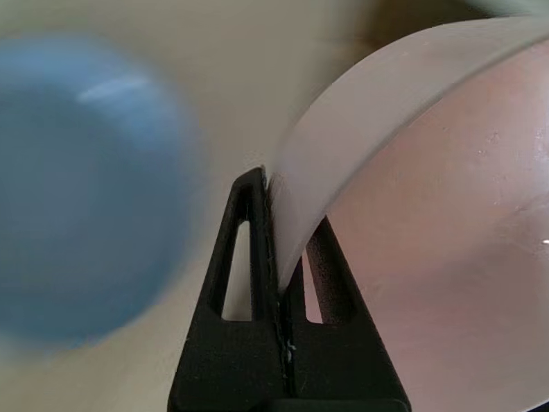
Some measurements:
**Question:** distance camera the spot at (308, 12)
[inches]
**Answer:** Roughly 13.5 inches.

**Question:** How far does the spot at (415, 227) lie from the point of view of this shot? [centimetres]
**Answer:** Roughly 18.4 centimetres.

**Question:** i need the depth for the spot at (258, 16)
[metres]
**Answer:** Roughly 0.331 metres.

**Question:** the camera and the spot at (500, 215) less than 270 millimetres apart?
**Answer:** Yep.

